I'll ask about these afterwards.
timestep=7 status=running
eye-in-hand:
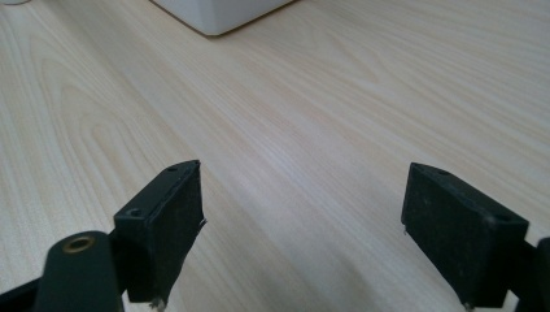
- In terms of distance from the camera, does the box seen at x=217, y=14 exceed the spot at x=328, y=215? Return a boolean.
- true
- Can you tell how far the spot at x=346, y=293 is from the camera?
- 12.0 centimetres
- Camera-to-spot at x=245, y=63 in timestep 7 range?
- 21.5 centimetres
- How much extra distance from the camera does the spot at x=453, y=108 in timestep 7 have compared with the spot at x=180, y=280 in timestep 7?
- 6.1 centimetres
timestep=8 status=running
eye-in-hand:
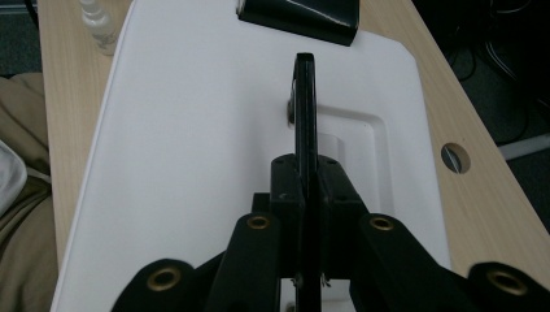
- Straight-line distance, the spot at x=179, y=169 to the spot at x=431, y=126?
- 43.3 centimetres
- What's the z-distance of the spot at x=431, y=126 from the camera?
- 43.6 centimetres
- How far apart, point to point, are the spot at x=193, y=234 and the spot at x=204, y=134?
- 4.3 centimetres
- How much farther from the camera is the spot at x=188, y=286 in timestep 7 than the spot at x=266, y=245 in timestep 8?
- 6.2 centimetres
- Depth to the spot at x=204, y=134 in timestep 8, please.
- 12.1 centimetres
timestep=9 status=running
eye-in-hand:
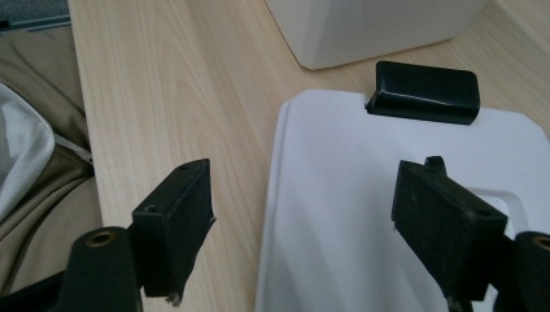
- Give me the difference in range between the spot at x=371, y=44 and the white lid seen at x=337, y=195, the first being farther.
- 6.5 centimetres
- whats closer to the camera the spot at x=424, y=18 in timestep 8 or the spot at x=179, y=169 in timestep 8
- the spot at x=179, y=169 in timestep 8
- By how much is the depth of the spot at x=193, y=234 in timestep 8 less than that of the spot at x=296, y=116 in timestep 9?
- 8.1 centimetres
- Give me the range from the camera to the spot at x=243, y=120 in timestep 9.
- 20.9 centimetres
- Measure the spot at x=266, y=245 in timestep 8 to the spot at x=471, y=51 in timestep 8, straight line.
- 201.1 centimetres
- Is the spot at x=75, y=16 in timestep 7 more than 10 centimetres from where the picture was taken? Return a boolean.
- true
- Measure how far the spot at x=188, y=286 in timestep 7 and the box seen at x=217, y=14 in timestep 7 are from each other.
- 19.3 centimetres
